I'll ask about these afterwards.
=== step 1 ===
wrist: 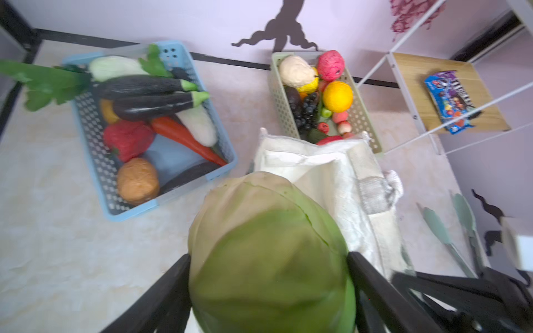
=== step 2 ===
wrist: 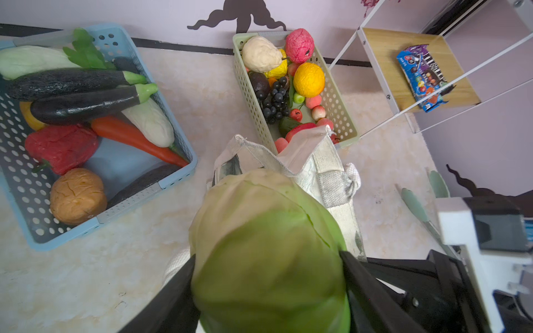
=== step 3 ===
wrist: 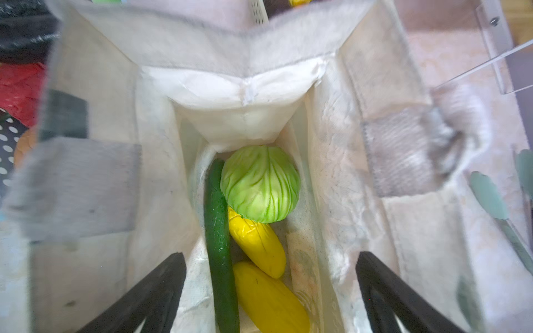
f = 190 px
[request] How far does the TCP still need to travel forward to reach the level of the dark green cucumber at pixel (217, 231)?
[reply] The approach-axis offset between the TCP and the dark green cucumber at pixel (217, 231) is 11.4 centimeters.
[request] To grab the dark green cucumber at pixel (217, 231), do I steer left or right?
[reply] To line up with the dark green cucumber at pixel (217, 231), the gripper must shift left.
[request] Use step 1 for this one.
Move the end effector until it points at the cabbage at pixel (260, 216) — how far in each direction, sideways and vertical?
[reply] The sideways and vertical offset from the gripper's axis to the cabbage at pixel (260, 216) is 0.3 centimeters to the left and 3.3 centimeters up.
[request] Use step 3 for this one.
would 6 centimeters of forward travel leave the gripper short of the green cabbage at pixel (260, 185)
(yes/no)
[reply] yes
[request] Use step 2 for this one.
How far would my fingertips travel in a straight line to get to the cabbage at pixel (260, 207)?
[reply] The distance from the fingertips to the cabbage at pixel (260, 207) is 3.4 centimeters.
